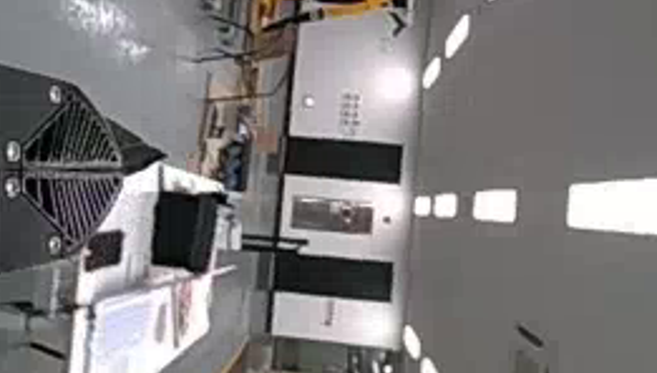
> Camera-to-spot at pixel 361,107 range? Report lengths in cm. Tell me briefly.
It's about 832 cm away.
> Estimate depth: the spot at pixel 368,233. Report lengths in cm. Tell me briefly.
It's 850 cm away.
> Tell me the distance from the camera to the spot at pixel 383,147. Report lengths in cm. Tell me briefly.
I'd say 838 cm.
